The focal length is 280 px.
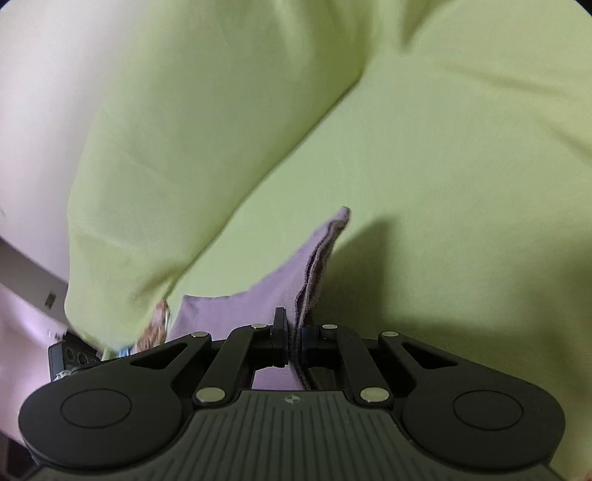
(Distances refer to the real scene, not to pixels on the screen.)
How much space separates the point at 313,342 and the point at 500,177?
0.151 meters

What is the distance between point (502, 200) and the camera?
12.8cm

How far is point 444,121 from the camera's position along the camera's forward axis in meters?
0.195

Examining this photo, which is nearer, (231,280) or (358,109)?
(358,109)

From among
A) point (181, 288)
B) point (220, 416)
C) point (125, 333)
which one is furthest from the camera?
point (125, 333)

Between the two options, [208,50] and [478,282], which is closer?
[478,282]

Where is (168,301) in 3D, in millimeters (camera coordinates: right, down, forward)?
(-394, 154, 800)

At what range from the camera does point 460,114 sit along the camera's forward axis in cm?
18.3

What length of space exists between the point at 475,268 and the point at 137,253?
31.29 inches

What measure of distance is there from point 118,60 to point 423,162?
52.6cm

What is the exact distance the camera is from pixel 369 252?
0.663 feet

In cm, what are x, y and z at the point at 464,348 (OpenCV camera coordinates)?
(8.4, 4.7, 11.2)

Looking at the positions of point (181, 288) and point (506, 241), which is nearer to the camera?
point (506, 241)

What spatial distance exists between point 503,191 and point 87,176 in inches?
30.05

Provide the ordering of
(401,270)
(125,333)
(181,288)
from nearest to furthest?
(401,270) < (181,288) < (125,333)

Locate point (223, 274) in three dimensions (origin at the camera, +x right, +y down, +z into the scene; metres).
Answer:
(-0.122, 0.038, 0.469)

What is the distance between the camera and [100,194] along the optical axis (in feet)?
1.823

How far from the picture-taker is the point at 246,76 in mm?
385

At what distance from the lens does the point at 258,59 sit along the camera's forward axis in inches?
14.37

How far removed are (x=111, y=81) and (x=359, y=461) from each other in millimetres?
604

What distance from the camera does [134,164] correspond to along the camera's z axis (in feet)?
1.629

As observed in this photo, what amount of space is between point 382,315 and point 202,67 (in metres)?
0.452

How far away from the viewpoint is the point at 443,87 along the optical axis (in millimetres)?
213
